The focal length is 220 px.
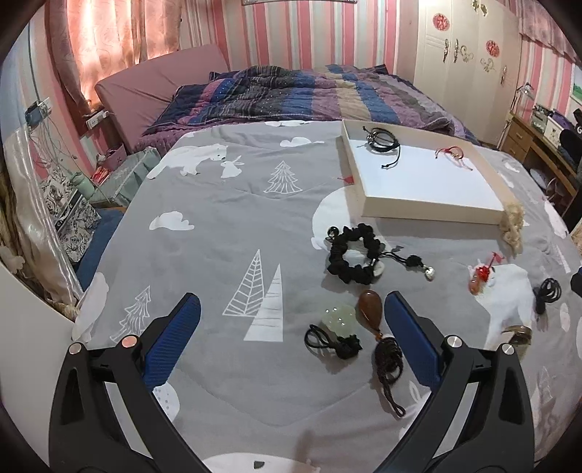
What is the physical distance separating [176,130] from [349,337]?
4.523 feet

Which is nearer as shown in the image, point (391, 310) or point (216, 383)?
point (391, 310)

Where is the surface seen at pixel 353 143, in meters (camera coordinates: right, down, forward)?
(0.119, -0.168, 0.393)

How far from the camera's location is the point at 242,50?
6.874ft

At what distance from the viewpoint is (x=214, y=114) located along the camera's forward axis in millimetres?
1155

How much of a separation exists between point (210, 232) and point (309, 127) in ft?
1.05

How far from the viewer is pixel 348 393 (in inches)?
5.85

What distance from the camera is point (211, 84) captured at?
1.35 m

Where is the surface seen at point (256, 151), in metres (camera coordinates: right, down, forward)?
(-0.062, -0.145, 0.384)

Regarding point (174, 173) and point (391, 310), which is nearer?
point (391, 310)

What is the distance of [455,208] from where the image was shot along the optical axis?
240mm

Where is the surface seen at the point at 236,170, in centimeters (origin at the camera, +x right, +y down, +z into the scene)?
(-8.7, -10.1, 34.9)

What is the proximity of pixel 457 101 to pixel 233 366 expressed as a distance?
2.98 metres

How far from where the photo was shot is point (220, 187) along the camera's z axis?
12.75 inches

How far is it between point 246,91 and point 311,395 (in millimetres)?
1759

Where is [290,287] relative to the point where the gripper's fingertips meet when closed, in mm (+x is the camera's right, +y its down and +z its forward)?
(0, 19, 87)

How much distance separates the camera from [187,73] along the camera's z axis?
152.3cm

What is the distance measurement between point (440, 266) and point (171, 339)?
26.7 centimetres

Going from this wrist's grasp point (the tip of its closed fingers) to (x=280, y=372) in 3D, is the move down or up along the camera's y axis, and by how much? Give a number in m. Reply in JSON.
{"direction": "down", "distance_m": 0.084}

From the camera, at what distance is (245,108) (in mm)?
1139

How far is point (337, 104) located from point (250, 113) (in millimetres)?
496

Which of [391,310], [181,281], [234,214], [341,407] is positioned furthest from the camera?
[234,214]

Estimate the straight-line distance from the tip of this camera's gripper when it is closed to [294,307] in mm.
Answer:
82

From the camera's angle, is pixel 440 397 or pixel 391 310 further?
pixel 391 310

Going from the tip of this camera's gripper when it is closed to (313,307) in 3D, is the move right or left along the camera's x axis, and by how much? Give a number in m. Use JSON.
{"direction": "right", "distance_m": 0.021}

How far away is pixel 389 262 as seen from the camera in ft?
0.75

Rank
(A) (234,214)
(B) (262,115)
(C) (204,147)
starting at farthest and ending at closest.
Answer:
(B) (262,115) > (C) (204,147) > (A) (234,214)
